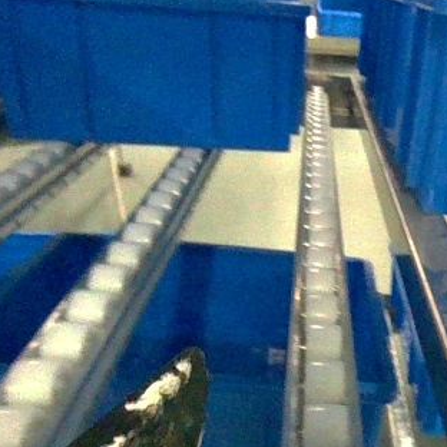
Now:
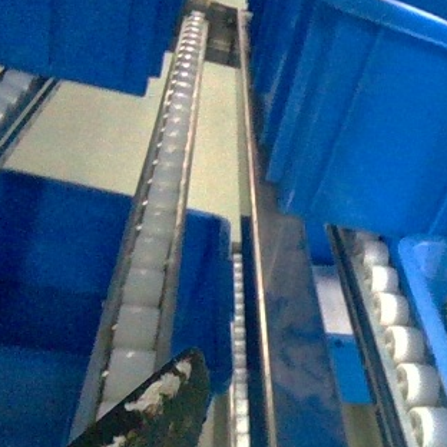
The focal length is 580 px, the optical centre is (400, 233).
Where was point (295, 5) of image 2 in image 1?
[407, 37]
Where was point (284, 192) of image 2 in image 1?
[424, 193]
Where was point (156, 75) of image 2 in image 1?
[296, 133]
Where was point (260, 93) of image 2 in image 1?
[386, 129]
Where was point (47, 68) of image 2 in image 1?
[212, 141]
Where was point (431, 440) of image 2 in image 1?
out of view
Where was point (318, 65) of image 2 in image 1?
[439, 71]
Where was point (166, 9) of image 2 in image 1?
[299, 73]
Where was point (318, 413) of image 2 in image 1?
out of view
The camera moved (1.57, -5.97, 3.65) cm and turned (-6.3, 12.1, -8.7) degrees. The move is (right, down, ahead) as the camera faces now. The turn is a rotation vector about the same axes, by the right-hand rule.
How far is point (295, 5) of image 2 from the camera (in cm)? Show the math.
Match in image 1: (407, 37)
Lens distortion: small
With the camera's turn undone = (407, 37) rotated by (6.3, -12.1, 8.7) degrees = (318, -47)
Shift in y = -47 - 5 = -52 px
Pixels from centre = -47 - 233 = -280 px
Depth = (focal length * move down - pixels from centre * move ahead) / shift = (580 * (-5.97) - (-280) * 3.65) / (-52) = (-3462.6 - (-1022)) / (-52) = -2440.6 / (-52) = 46.9 cm
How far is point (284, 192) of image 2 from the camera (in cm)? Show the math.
Match in image 1: (424, 193)
Lens distortion: small
With the camera's turn undone = (424, 193) rotated by (6.3, -12.1, 8.7) degrees = (311, 122)
Shift in y = 122 - 192 = -70 px
Pixels from centre = 122 - 233 = -111 px
Depth = (focal length * move down - pixels from centre * move ahead) / shift = (580 * (-5.97) - (-111) * 3.65) / (-70) = (-3462.6 - (-405.15)) / (-70) = -3057.45 / (-70) = 43.7 cm
